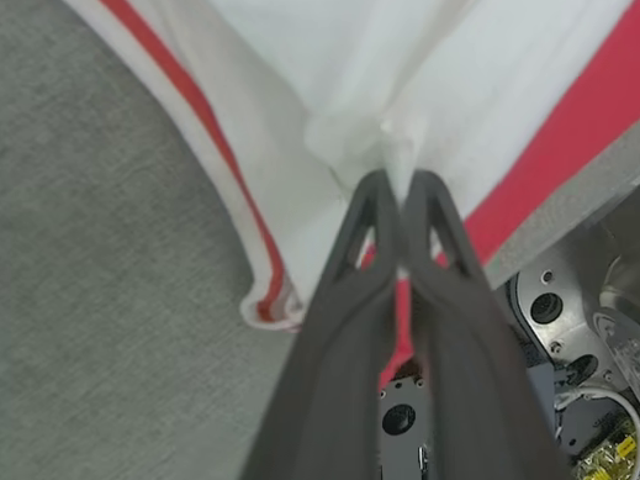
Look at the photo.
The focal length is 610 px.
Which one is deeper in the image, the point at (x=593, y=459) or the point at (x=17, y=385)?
the point at (x=593, y=459)
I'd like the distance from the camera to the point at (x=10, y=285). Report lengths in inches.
5.4 inches
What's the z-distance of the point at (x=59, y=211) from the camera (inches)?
5.2 inches
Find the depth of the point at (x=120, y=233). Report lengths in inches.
5.4 inches
